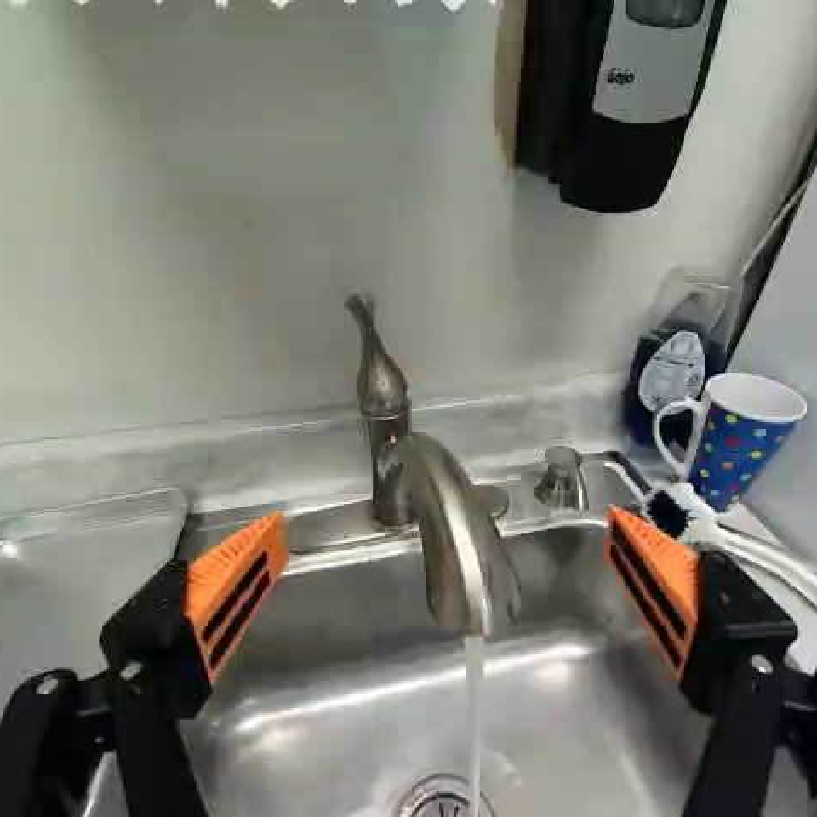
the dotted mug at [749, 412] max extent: 135 mm
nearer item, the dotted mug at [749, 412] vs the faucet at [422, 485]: The faucet
